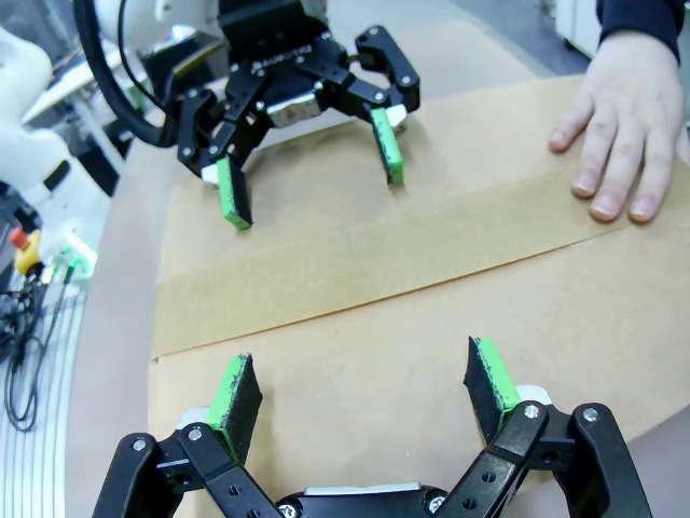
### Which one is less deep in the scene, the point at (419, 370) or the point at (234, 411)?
the point at (234, 411)

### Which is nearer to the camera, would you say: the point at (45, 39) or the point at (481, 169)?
the point at (481, 169)

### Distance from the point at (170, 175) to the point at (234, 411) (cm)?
43.9 centimetres

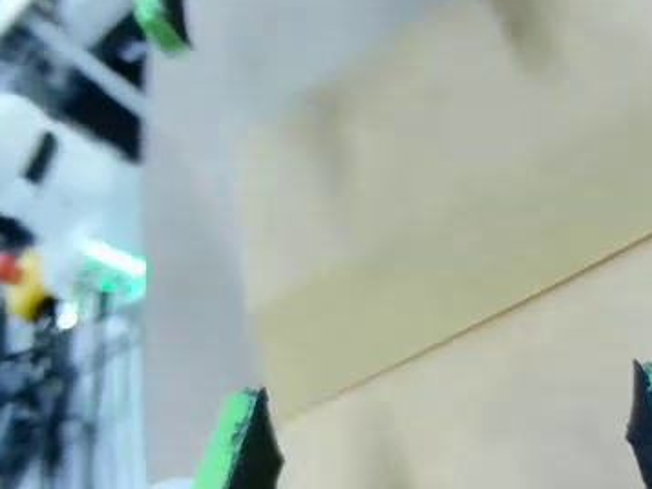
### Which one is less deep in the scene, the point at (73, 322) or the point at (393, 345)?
the point at (393, 345)

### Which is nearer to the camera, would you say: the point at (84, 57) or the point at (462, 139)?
the point at (462, 139)

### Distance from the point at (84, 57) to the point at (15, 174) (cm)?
131.2 centimetres

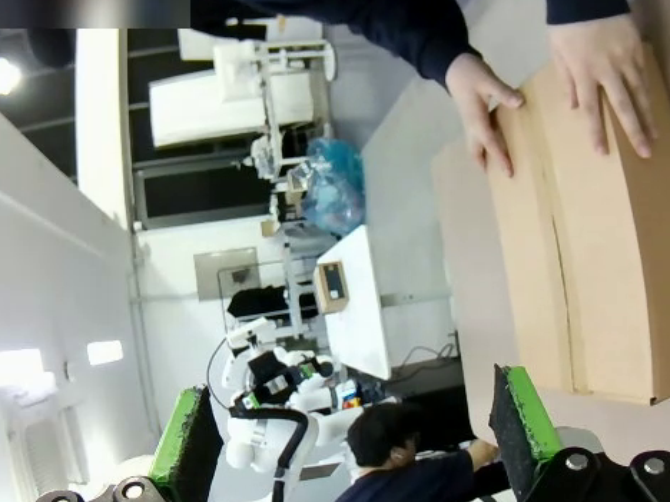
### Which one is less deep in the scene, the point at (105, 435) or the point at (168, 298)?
the point at (105, 435)

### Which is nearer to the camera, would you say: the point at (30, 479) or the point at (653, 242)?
the point at (653, 242)

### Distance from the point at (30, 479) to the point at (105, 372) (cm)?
138.3 centimetres

